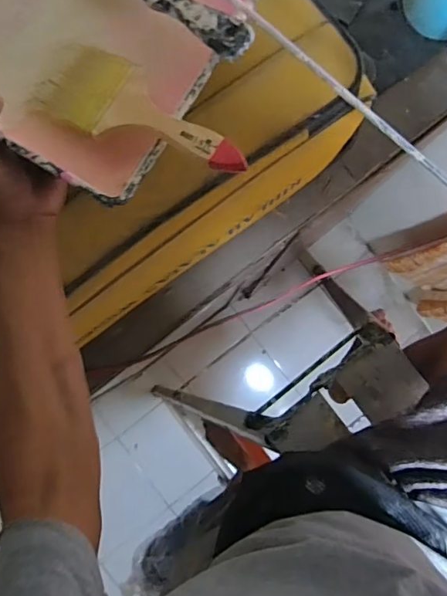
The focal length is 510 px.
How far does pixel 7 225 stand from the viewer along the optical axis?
0.40m

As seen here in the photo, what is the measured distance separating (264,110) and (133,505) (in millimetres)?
2410

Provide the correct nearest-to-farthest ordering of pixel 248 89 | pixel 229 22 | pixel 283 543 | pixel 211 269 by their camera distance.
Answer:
pixel 229 22 < pixel 283 543 < pixel 248 89 < pixel 211 269

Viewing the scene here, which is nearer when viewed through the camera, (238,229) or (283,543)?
(283,543)

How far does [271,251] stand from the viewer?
2.499 ft

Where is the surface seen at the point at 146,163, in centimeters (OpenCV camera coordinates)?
(-5.9, -10.3, 38.7)

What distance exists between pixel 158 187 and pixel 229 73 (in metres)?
0.12

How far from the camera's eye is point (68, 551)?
0.32 metres

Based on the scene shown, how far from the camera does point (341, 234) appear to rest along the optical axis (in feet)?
8.37

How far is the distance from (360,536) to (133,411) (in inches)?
86.44

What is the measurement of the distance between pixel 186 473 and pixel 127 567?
20.51 inches

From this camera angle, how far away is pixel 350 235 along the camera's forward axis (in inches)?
99.04

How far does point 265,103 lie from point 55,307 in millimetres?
271

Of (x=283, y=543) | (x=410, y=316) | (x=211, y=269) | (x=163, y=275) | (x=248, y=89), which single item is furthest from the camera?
(x=410, y=316)

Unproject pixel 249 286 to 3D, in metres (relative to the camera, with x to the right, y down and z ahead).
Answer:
(0.080, -0.037, 1.534)

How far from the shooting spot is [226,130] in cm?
48.4

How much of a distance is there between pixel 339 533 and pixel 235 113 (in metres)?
0.39

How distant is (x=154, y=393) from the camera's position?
2524mm

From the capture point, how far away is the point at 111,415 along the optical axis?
8.249 ft

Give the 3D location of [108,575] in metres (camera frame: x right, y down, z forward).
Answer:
(-0.556, 1.342, 2.472)

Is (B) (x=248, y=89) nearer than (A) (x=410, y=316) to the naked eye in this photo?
Yes

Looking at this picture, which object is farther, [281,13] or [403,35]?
[403,35]

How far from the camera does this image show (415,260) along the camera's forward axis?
191.2 centimetres
